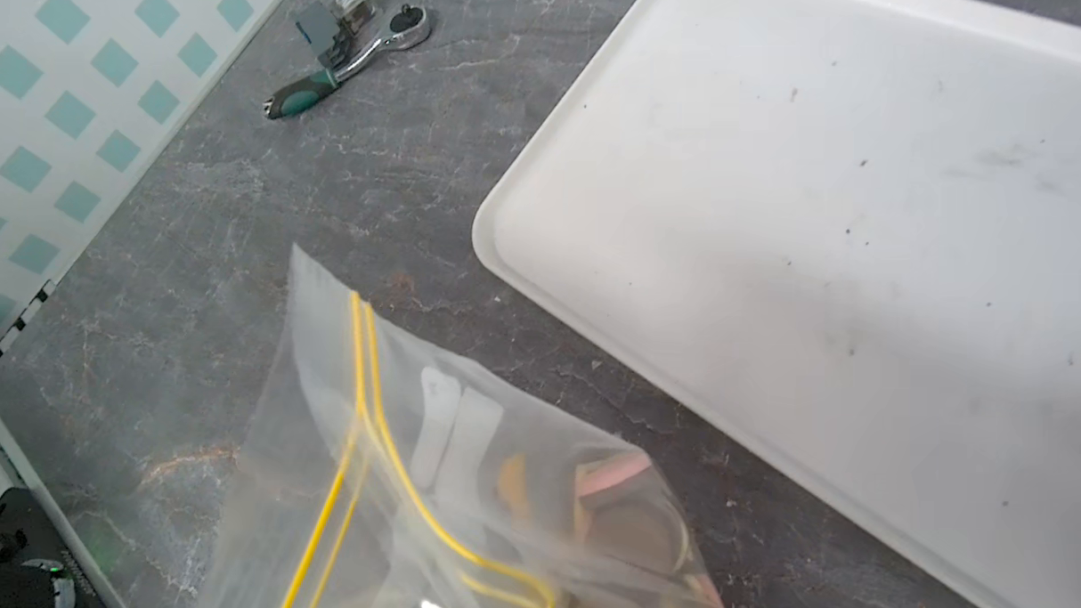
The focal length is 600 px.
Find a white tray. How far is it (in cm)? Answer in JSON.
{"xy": [999, 256], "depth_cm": 29.6}
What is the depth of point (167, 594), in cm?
37.3
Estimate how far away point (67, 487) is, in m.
0.43
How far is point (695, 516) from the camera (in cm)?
29.8
